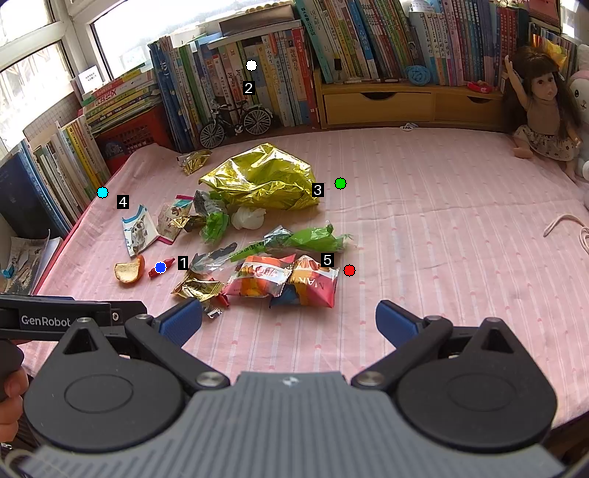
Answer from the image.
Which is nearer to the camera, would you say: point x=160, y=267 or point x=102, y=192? Point x=160, y=267.
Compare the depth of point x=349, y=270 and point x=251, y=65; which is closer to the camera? Point x=349, y=270.
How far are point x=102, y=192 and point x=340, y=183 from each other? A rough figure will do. About 49 centimetres.
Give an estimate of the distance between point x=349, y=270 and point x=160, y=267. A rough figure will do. About 25 centimetres.
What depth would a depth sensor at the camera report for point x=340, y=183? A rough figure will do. About 42 centimetres.
